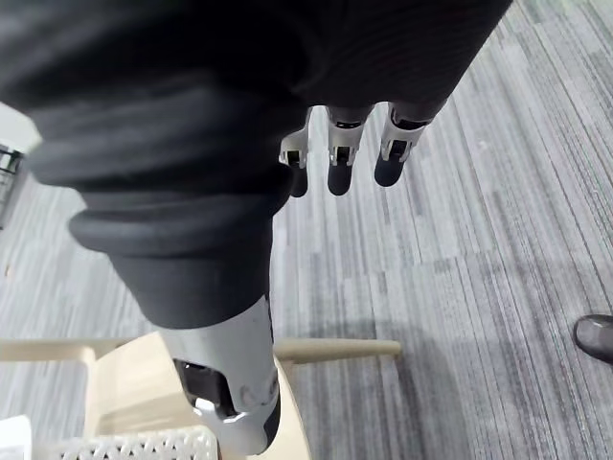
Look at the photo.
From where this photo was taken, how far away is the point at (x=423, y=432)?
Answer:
About 490 mm.
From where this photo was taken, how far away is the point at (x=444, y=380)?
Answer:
About 499 mm.
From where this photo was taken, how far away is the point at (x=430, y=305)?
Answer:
About 549 mm.
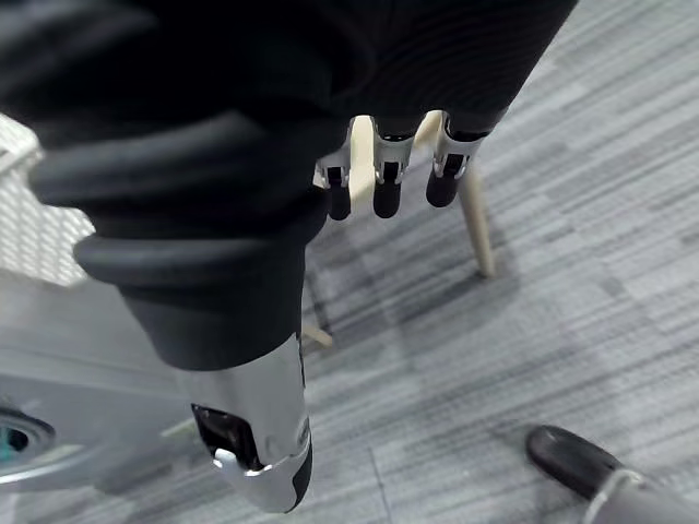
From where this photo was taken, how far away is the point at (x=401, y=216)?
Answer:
About 784 mm.
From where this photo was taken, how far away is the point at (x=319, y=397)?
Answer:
About 701 mm.
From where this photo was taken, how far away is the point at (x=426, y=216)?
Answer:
About 747 mm.
